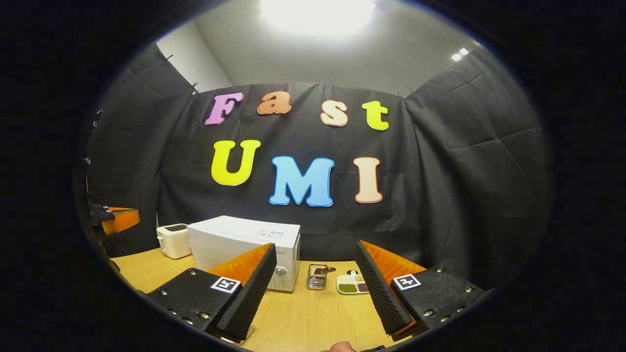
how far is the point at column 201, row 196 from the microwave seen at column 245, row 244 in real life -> The microwave seen at column 245, row 244 and the point at column 201, row 196 are 60.1 cm apart.
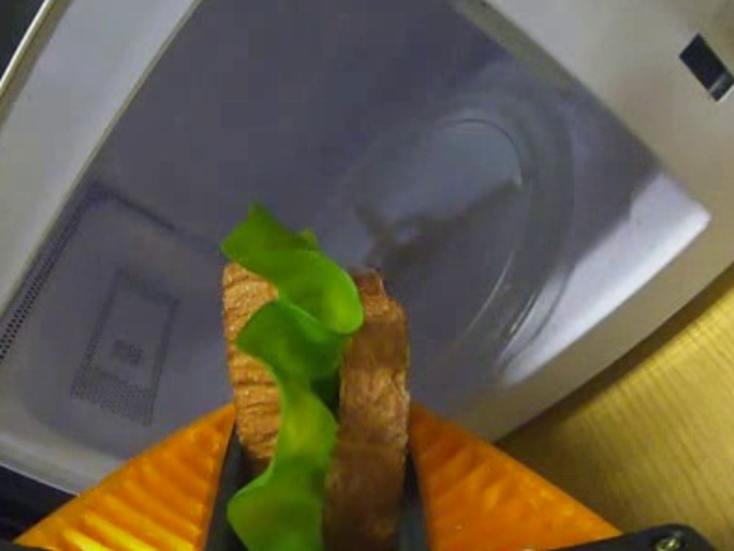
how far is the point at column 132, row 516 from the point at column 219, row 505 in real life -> The point at column 219, row 505 and the point at column 132, row 516 are 1.6 cm apart.
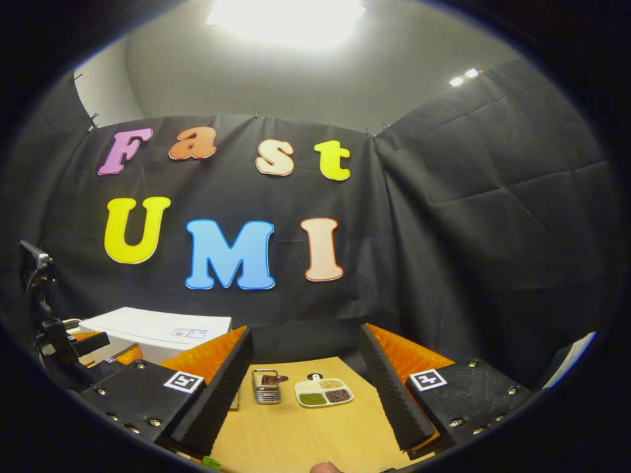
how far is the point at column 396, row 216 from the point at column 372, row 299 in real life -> The point at column 372, row 299 and the point at column 396, row 216 are 43.5 cm apart.
